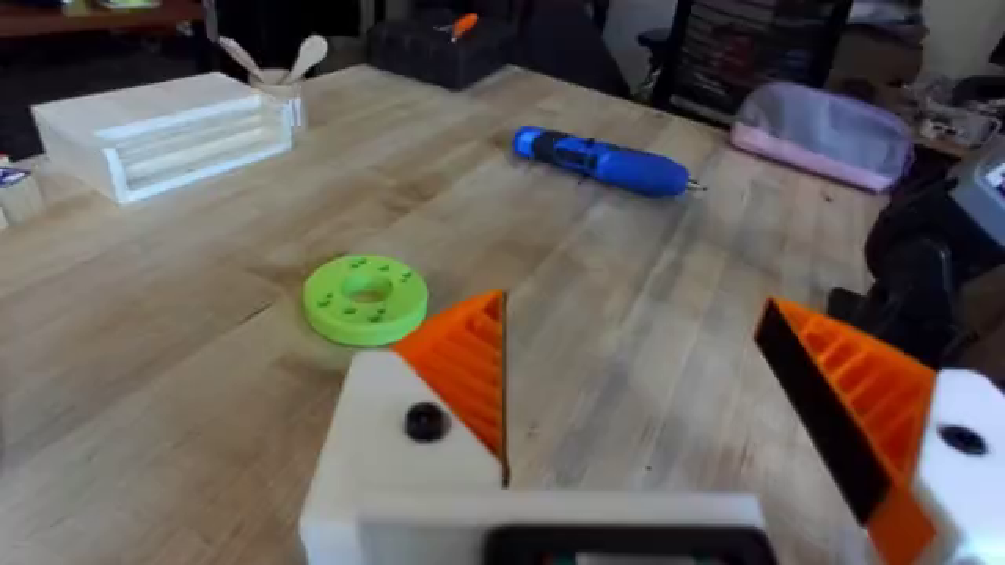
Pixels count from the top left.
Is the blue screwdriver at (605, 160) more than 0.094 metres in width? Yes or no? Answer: No.
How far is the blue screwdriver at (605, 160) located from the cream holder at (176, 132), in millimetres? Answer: Roughly 446 millimetres.
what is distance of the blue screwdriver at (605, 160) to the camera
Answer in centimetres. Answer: Roughly 66.0 centimetres.
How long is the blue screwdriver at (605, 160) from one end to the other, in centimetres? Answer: Roughly 25.0 centimetres.
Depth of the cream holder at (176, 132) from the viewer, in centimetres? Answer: Roughly 54.7 centimetres.
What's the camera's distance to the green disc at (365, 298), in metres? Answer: Roughly 0.438 metres.
